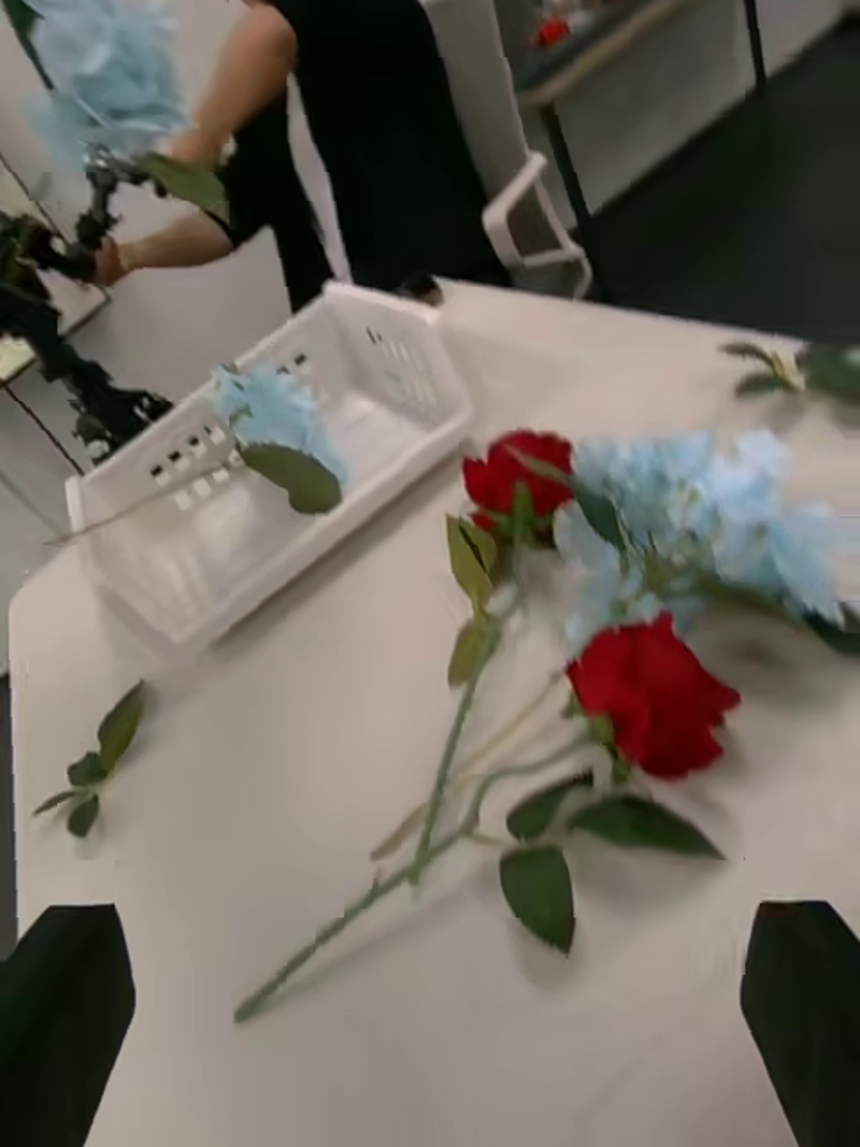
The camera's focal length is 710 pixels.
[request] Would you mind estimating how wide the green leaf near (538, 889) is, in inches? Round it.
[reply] 1 inch
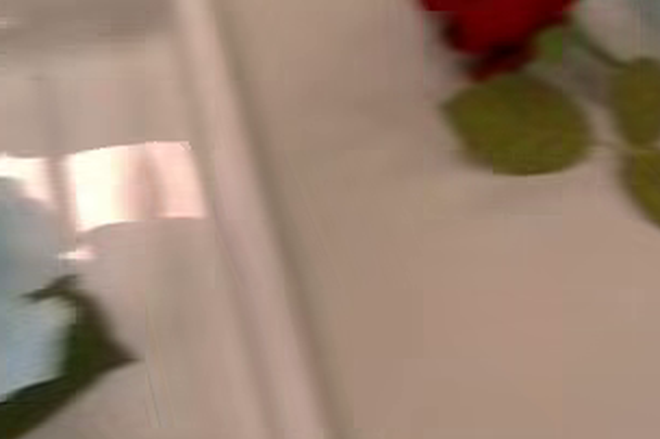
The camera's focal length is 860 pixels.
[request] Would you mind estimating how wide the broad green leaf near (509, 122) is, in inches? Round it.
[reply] 2 inches
